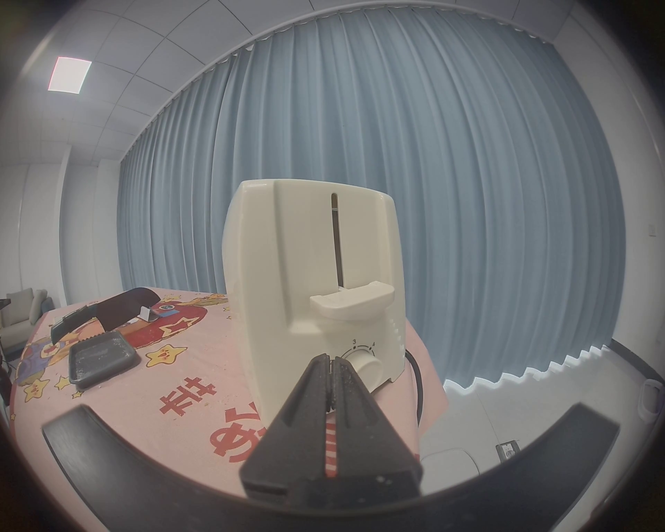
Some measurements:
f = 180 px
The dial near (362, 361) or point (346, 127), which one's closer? The dial near (362, 361) is closer.
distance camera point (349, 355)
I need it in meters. Approximately 0.10m.
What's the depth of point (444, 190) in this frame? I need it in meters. Point (444, 190) sits about 0.71m away.
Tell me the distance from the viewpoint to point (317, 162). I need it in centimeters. Roughly 82cm.
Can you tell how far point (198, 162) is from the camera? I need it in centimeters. 106cm from the camera.
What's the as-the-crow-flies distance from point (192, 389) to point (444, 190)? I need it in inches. Looks like 39in.
